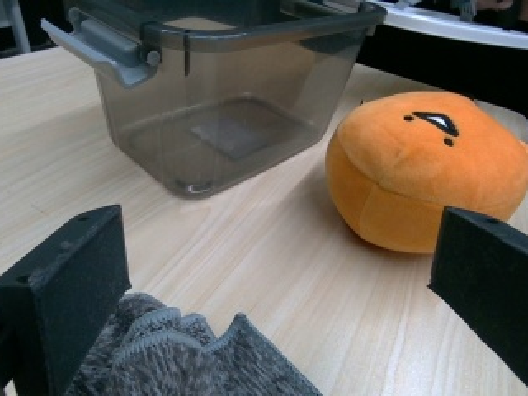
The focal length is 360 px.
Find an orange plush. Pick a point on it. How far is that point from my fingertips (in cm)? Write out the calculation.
Where the fingertips would meet: at (278, 222), depth: about 11.4 cm
Orange plush: at (423, 155), depth: about 20.0 cm
Ahead = object depth - fingertip depth = 20.0 - 11.4 = 8.6 cm
Right of the fingertips: about 8.9 cm
Down from the fingertips: about -3.1 cm
Straight-line distance = sqrt(ahead^2 + right^2 + down^2) = sqrt(8.6^2 + 8.9^2 + (-3.1)^2) = 12.8 cm
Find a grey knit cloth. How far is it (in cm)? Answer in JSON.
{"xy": [159, 353], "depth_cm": 13.6}
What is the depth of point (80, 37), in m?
0.231
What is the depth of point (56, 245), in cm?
7.4
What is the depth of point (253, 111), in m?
0.257
